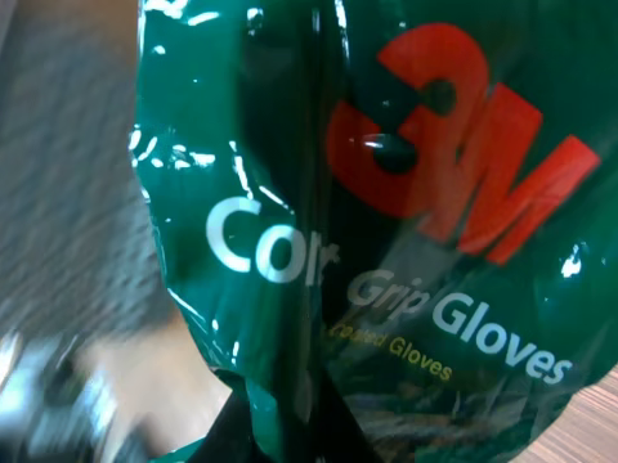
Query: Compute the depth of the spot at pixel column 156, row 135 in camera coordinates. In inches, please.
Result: Close to 2.4 inches.
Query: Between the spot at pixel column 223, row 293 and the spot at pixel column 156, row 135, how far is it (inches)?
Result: It's about 1.0 inches.
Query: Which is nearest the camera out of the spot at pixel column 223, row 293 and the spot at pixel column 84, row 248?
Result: The spot at pixel column 223, row 293, by the look of it.
